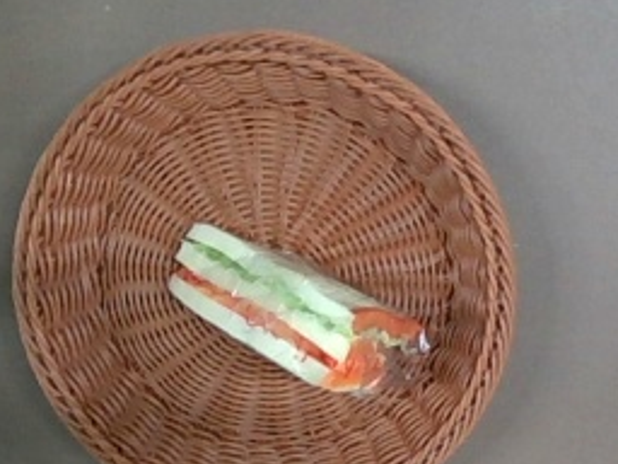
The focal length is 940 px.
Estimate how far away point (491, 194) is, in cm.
53.1
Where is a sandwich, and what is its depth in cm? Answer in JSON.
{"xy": [290, 310], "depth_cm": 49.4}
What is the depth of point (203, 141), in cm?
56.3
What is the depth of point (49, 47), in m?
0.563
